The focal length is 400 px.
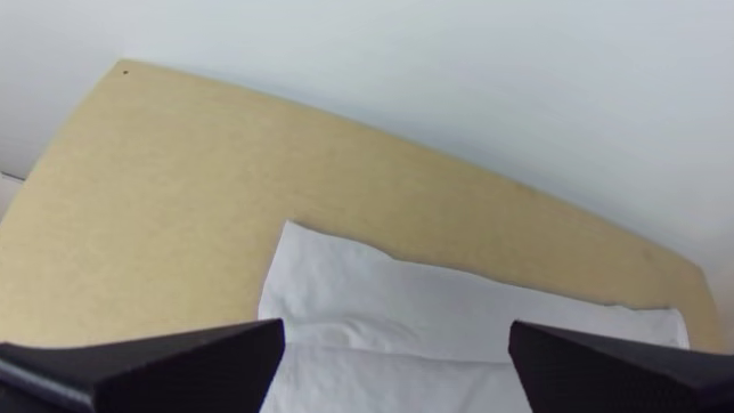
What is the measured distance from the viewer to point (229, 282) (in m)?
0.31

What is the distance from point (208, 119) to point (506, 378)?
42.0cm

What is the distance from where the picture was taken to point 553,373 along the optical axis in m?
0.08

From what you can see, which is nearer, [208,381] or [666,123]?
[208,381]

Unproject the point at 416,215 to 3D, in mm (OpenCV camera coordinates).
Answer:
(55, 9, 437)

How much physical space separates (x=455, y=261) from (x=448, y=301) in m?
0.05

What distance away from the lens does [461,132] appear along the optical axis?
52.7 cm

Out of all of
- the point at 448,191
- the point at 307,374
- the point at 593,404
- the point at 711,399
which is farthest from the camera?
the point at 448,191

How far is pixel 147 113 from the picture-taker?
38.6 cm

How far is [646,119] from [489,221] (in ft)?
1.00

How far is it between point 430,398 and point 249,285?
0.598 feet

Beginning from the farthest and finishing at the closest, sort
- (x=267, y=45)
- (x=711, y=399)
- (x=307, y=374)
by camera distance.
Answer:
1. (x=267, y=45)
2. (x=307, y=374)
3. (x=711, y=399)

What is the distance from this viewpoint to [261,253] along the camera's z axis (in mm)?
341

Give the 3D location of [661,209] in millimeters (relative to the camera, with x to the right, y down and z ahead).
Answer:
(576, -3, 618)

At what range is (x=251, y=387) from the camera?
0.09 metres

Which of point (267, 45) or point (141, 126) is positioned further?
point (267, 45)

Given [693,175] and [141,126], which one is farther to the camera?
[693,175]

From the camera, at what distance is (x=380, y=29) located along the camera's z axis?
416mm

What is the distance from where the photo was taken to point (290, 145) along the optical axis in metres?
0.43

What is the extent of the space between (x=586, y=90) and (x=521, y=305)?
0.976 ft

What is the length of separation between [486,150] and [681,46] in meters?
0.33

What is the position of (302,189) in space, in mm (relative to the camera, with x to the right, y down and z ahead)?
(-66, -17, 400)

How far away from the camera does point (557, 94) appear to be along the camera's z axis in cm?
46.4
